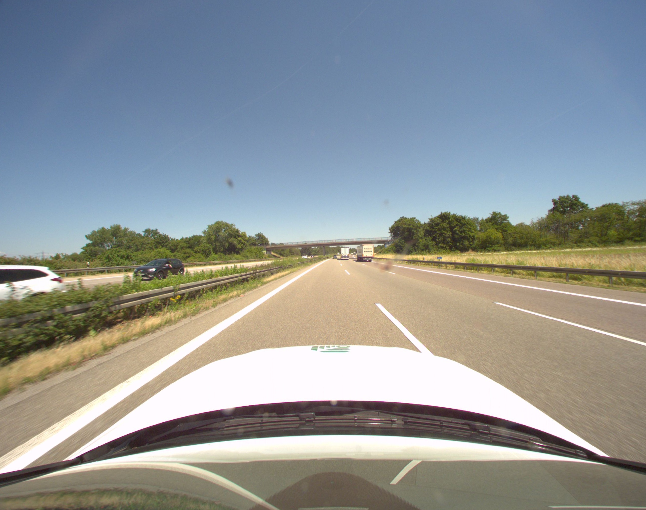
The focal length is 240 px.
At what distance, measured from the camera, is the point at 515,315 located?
5935 mm

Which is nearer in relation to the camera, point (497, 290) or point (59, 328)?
point (59, 328)

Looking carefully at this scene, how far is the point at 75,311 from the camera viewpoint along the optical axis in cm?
461

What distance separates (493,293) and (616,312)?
3270 millimetres

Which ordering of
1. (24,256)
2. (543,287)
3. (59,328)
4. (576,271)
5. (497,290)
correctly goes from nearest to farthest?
(59,328)
(497,290)
(543,287)
(576,271)
(24,256)

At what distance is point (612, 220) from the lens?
250ft

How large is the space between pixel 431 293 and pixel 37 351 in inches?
400

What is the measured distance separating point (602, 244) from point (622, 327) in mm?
107216

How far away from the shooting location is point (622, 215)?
79.0 metres

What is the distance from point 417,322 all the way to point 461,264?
68.8 feet

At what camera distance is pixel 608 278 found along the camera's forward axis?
505 inches

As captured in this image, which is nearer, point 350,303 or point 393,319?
point 393,319

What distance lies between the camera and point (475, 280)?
13885mm

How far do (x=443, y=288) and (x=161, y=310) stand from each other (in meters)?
10.5

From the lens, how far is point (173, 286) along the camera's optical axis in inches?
288

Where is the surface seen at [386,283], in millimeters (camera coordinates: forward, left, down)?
(12844, -3148, 1580)

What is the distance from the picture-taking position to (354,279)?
602 inches

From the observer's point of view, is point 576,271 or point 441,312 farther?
point 576,271

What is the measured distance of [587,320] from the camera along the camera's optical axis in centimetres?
538

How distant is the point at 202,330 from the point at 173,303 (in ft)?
10.1

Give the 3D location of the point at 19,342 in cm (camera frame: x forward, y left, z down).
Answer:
(362, 462, 131)

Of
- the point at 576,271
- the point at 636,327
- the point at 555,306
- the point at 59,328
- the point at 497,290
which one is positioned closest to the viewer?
the point at 59,328

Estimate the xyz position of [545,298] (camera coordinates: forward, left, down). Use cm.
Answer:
(812, -731, 148)
